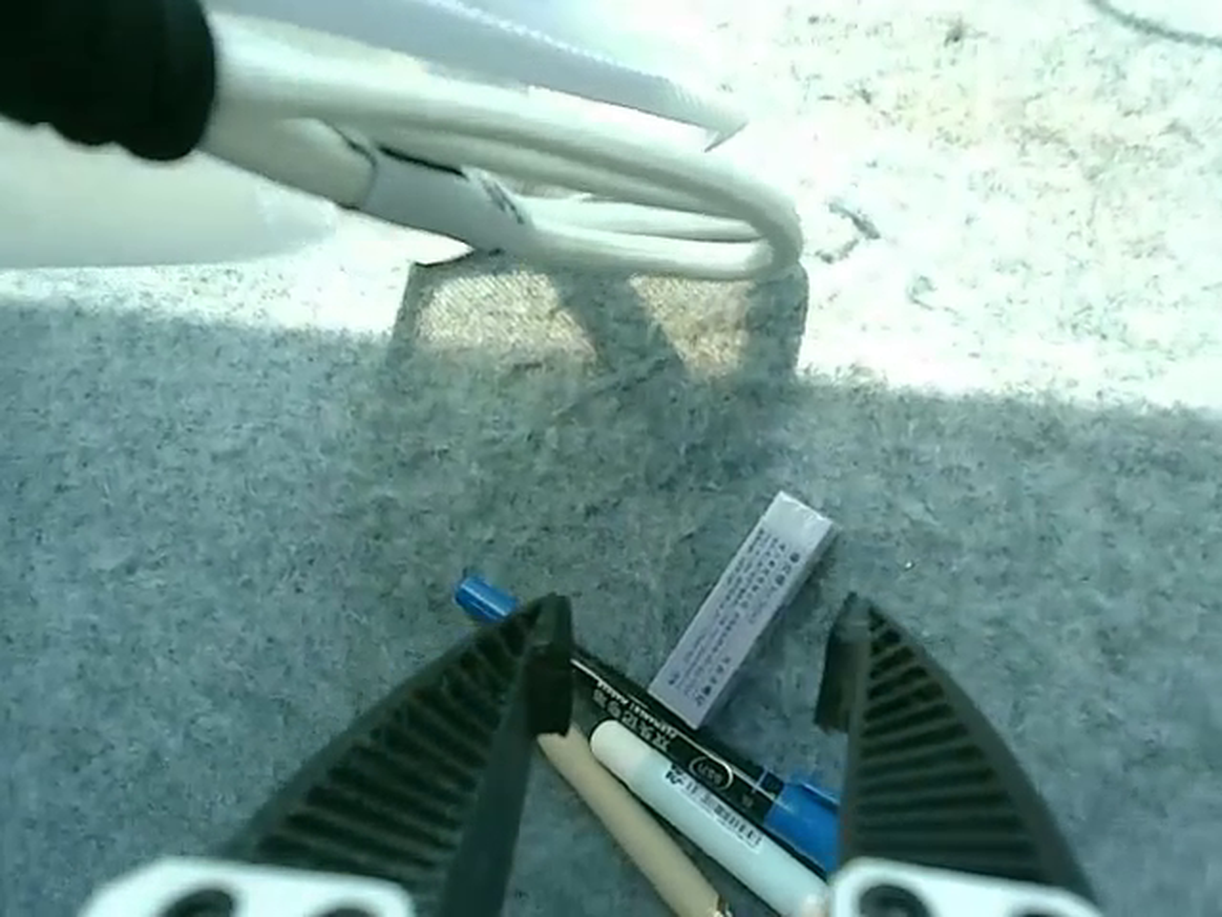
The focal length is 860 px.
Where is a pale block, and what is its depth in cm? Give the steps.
Position in the image: (743, 608)
Endpoints: (673, 712), (812, 508)
Size in the image = √((812 - 673)² + (712 - 508)²) = 247 px
True size ≈ 6.1 cm
Depth = focal length · true size / size in the image = 860 · 6.1 / 247 = 21.2 cm
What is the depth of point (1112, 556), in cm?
20.0
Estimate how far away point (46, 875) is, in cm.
27.4
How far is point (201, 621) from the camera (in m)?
0.27
